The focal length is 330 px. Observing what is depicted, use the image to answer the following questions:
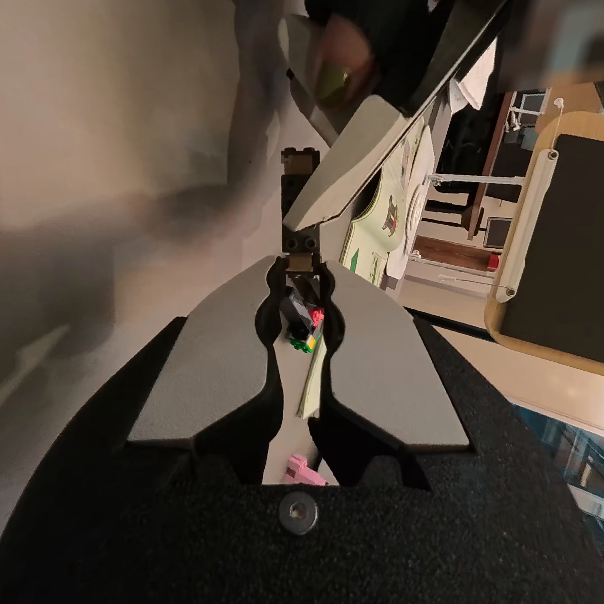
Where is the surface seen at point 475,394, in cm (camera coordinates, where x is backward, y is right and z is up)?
(-7.4, 3.9, -2.0)

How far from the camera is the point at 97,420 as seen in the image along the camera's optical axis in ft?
0.221

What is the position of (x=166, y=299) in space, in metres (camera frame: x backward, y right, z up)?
(-0.140, -0.059, 0.002)

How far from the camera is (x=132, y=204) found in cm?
11.4

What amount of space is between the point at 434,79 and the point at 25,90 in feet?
0.365

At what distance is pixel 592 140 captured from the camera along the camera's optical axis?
0.429 m

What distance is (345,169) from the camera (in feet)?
0.362

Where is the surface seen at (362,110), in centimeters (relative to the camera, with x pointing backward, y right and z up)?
(-10.2, 1.9, 6.2)

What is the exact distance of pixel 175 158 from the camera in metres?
0.123

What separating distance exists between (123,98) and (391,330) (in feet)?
0.360

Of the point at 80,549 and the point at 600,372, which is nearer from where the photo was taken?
the point at 80,549

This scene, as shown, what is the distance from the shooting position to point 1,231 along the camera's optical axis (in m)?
0.085

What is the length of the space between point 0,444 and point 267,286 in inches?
3.68

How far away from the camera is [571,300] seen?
44.6 centimetres

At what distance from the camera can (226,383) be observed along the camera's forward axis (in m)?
0.075

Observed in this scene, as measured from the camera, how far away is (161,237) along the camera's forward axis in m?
0.128

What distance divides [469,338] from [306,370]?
3.732 metres

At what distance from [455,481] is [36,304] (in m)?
0.117

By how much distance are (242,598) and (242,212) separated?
0.152 meters

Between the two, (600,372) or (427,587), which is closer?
(427,587)
